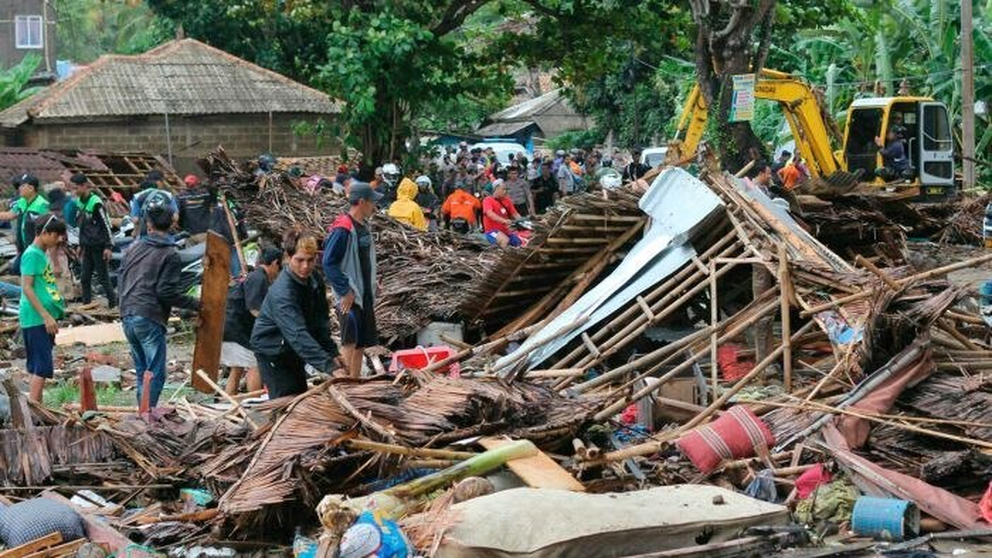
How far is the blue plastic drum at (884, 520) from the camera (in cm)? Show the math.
Edges: (850, 516), (919, 523)
True span ≈ 34.3 cm
Apparent span = √((919 - 850)² + (523 - 516)²) = 69 px
Focal length ≈ 1550 px
Depth = focal length × true span / apparent span = 1550 × 34.3 / 69 = 770.5 cm
